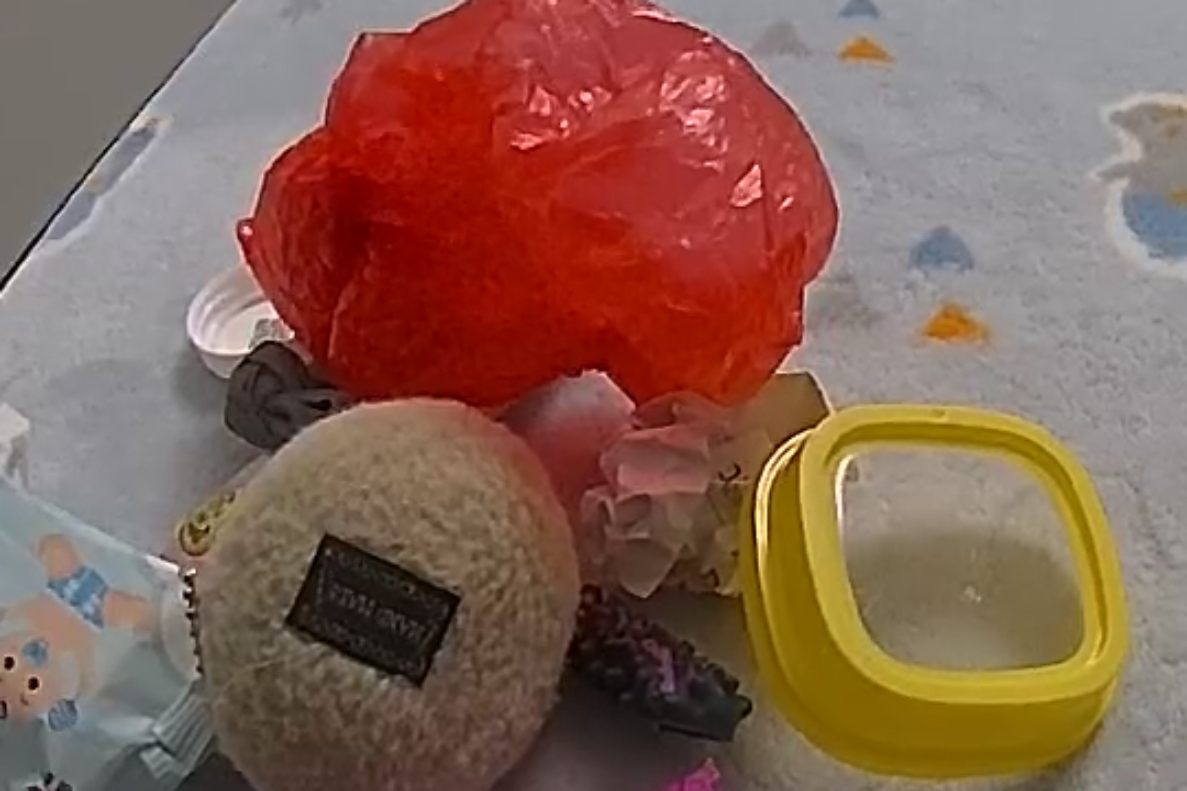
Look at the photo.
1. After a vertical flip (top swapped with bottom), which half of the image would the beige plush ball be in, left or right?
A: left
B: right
A
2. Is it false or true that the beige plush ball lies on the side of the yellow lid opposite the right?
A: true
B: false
A
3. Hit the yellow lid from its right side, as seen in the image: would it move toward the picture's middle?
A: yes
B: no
A
